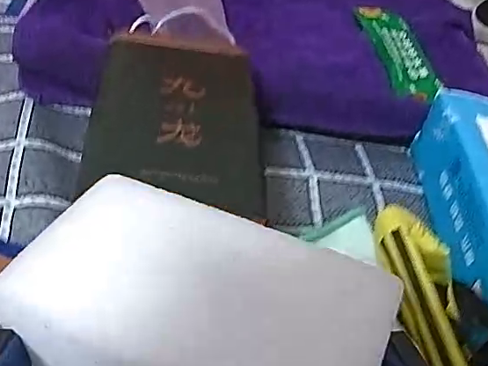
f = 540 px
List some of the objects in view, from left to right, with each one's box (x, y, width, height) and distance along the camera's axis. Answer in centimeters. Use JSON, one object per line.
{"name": "book", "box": [76, 35, 190, 186], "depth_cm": 24.1}
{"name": "small green packet", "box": [354, 7, 89, 96], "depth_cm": 41.7}

